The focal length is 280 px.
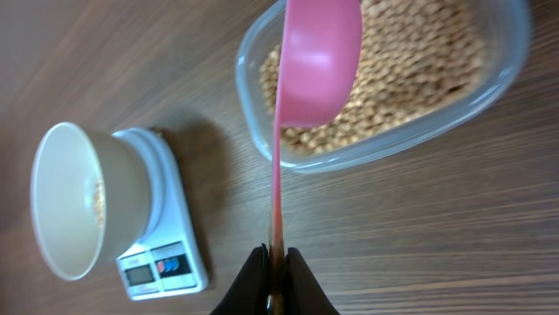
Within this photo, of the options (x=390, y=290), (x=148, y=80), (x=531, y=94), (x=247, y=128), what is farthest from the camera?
(x=148, y=80)

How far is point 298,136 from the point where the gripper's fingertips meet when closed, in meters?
0.12

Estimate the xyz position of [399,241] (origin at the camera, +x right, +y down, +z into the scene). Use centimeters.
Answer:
(9.6, 6.6, 22.0)

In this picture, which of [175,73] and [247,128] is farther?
[175,73]

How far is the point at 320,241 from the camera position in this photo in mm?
255

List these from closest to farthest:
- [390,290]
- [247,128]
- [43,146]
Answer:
[390,290] < [247,128] < [43,146]

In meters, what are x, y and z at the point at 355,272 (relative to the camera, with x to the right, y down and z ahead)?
(0.067, 0.098, 0.239)

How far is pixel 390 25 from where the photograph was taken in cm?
18.8

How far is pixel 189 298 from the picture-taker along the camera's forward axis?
0.35 metres

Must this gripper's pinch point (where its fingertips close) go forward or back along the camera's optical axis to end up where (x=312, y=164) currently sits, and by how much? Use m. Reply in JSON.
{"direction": "forward", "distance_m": 0.086}

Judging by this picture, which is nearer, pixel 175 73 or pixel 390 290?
pixel 390 290

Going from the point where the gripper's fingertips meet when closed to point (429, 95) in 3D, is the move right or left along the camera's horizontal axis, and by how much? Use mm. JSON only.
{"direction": "right", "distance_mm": 94}

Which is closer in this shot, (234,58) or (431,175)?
(431,175)

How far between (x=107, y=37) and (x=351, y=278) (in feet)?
1.58

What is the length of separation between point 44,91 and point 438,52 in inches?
27.24

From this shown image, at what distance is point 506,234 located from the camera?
18.5cm

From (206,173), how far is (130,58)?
22.2cm

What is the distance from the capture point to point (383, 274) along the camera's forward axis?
22.7cm

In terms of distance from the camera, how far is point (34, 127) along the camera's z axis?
0.59 metres

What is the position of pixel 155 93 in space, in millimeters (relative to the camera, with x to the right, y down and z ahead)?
(-161, -85, 377)

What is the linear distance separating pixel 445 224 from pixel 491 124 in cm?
7.6

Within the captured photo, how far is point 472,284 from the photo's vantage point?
195mm

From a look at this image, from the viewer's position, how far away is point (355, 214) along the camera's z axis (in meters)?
0.24

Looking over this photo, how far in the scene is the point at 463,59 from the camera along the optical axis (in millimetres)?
166

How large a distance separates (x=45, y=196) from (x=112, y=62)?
0.21 meters

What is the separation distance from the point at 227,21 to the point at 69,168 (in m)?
0.27

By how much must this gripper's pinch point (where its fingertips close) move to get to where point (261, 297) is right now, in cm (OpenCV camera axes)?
(-0.3, -0.3, -3.1)
